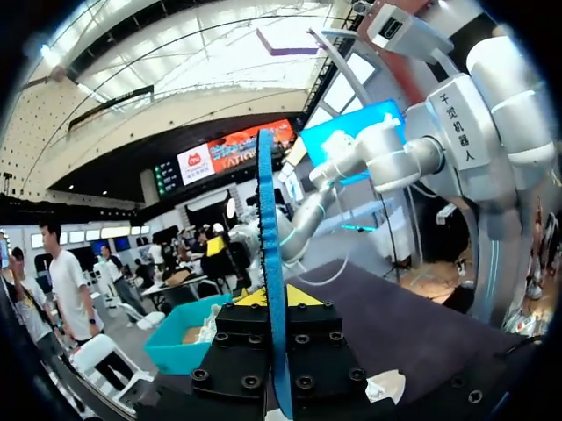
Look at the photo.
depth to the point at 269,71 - 4.03 meters.
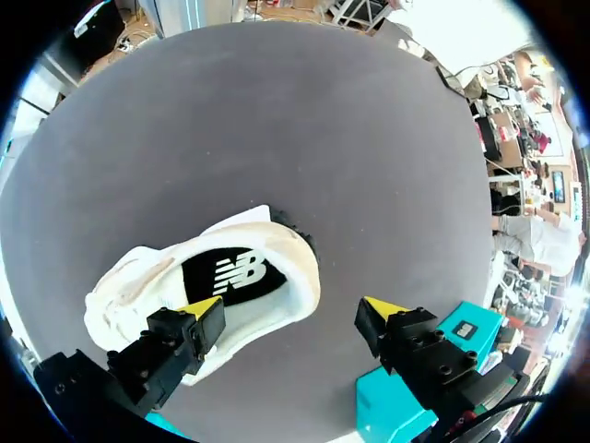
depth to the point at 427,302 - 0.29 meters.
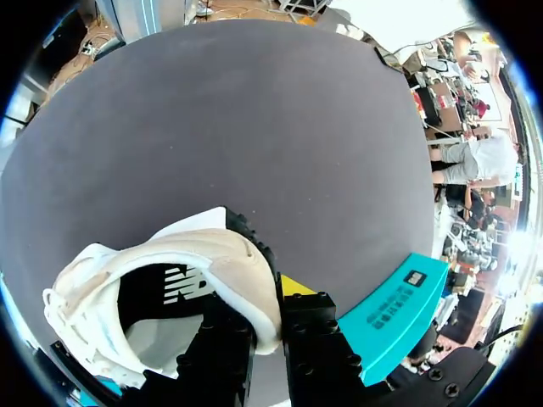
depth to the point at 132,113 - 0.16 meters.
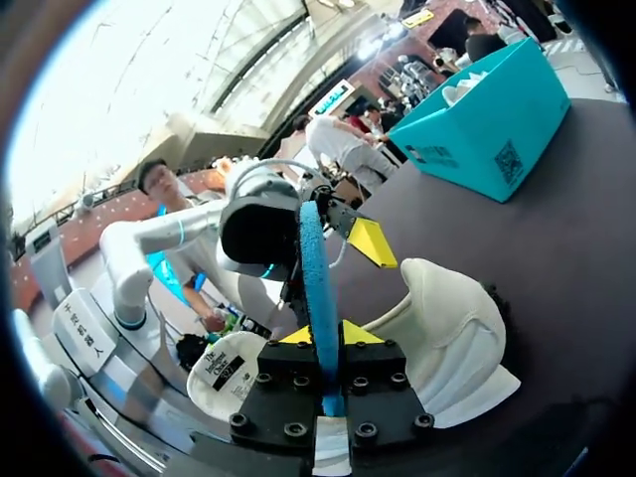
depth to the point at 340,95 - 5.83 meters.
